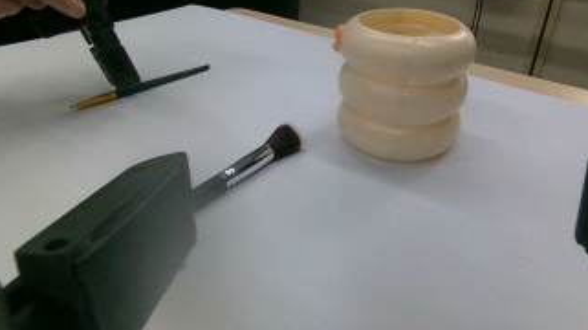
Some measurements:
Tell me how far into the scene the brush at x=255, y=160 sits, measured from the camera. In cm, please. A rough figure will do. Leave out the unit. 29
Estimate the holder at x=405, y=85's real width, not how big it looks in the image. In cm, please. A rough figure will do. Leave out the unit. 10
